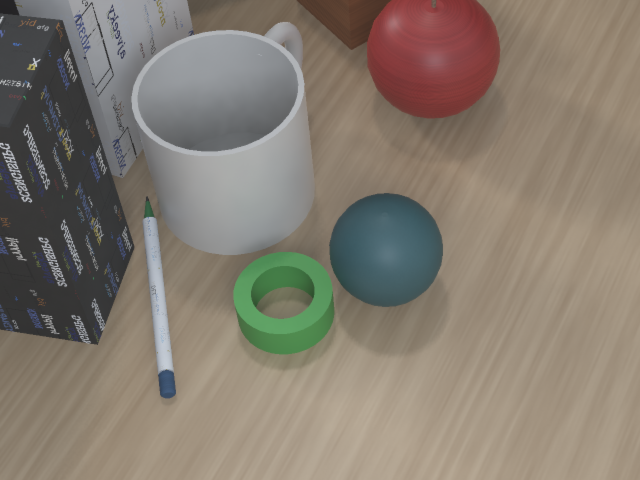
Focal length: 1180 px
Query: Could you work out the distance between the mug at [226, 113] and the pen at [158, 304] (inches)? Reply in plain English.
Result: The straight-line distance between the mug at [226, 113] and the pen at [158, 304] is 4.9 inches.
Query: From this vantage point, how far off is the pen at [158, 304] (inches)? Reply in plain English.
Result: As far as I can tell, the pen at [158, 304] is 23.7 inches from the camera.
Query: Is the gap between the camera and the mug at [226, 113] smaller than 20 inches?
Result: no
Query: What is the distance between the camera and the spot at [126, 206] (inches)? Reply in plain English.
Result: The estimated depth of the spot at [126, 206] from the camera is 25.7 inches.
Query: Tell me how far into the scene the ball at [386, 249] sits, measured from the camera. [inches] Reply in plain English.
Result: The estimated depth of the ball at [386, 249] from the camera is 22.1 inches.
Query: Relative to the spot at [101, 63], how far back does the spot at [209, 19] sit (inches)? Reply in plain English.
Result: Along the depth axis, the spot at [209, 19] lies beyond the spot at [101, 63] by 5.3 inches.
